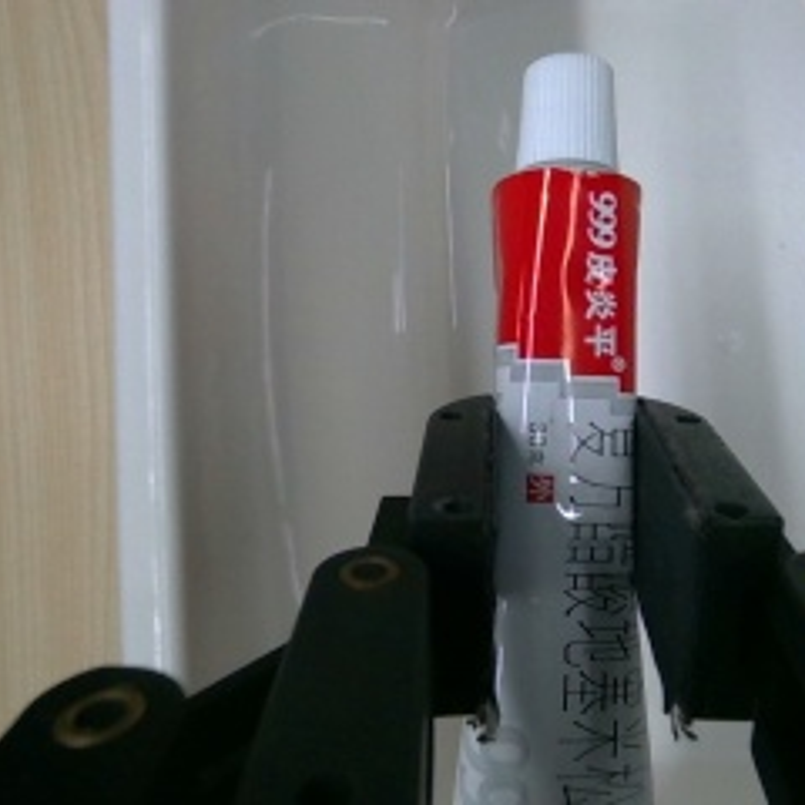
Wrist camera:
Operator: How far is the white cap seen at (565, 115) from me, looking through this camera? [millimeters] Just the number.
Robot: 109
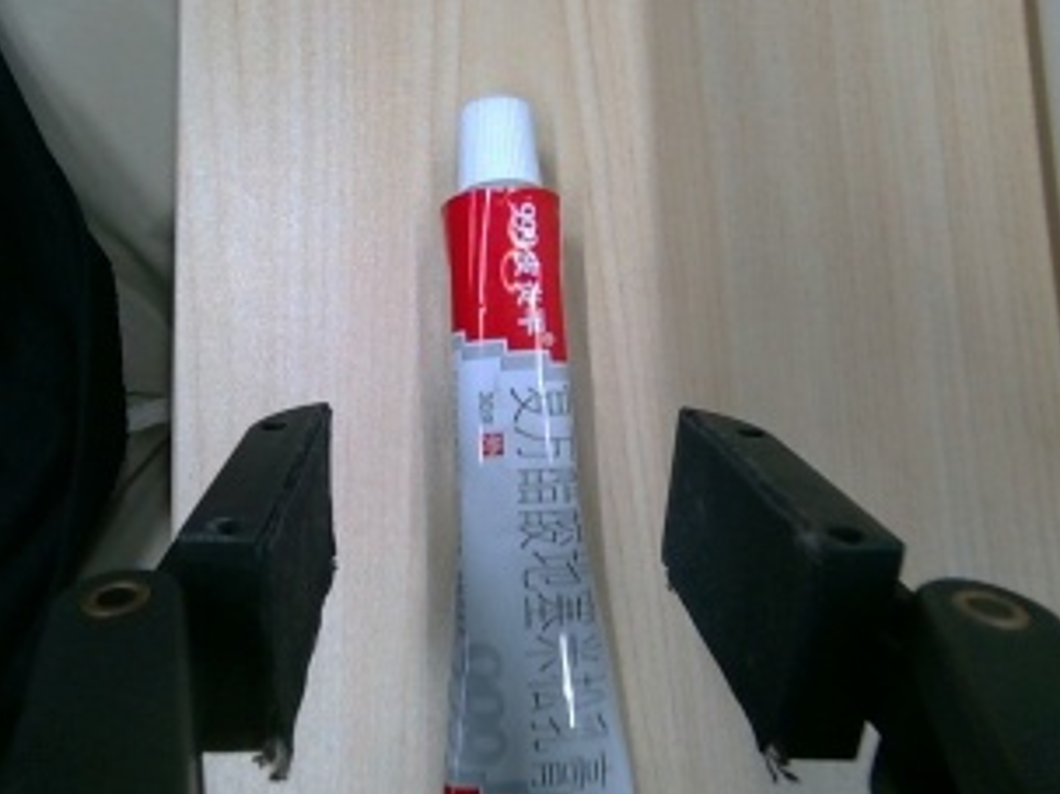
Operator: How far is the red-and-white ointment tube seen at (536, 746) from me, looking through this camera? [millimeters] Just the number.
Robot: 123
